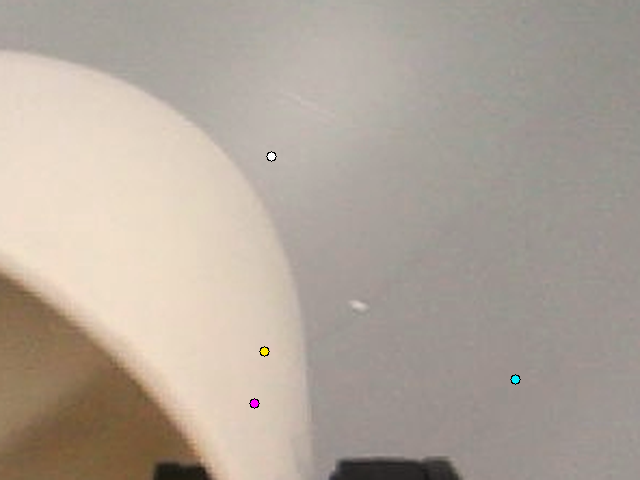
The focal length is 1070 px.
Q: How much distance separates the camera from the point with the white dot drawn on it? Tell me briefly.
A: Depth: 1.43 meters.
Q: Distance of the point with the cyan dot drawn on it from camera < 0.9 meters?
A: No.
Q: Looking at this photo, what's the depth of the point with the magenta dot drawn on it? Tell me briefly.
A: Its depth is about 0.11 meters.
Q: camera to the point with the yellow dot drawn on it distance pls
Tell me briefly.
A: That's 0.12 meters.
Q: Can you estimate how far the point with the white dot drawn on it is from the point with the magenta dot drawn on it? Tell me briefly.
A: Close to 1.32 meters.
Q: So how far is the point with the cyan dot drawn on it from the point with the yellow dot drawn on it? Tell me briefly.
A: About 1.16 meters.
